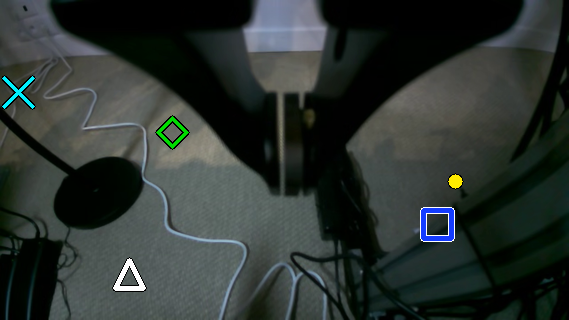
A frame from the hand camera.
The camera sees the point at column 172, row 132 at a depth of 79.7 cm.
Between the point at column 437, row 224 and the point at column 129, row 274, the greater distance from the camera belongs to the point at column 129, row 274.
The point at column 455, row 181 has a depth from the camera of 65.3 cm.
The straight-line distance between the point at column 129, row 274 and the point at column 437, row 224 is 62.6 cm.
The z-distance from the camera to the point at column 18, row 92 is 96.9 cm.
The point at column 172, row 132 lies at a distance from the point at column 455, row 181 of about 85.4 cm.
